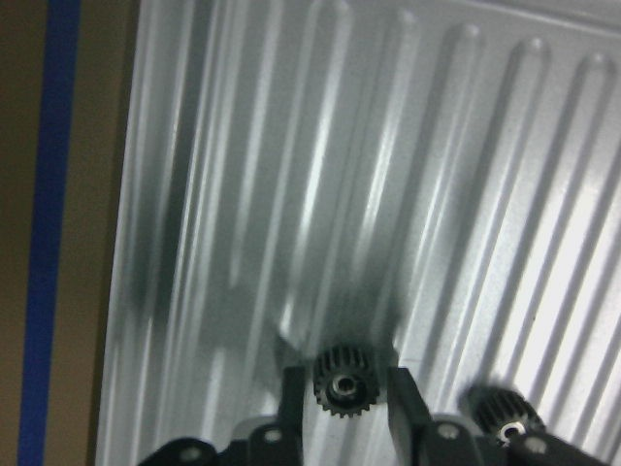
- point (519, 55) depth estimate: 13.4 centimeters.
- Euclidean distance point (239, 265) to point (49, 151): 7.0 centimeters.
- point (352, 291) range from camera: 15.1 centimeters.
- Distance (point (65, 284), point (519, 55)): 16.2 centimeters.
